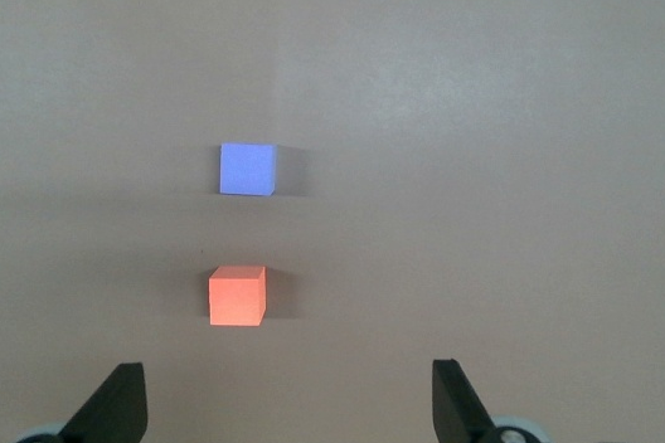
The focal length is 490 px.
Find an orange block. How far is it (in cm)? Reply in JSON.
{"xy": [236, 285], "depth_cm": 59.9}
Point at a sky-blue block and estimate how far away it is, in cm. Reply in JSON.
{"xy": [247, 164], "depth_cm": 57.8}
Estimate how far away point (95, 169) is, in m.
0.644
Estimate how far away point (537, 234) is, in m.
0.642
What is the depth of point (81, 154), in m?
0.641
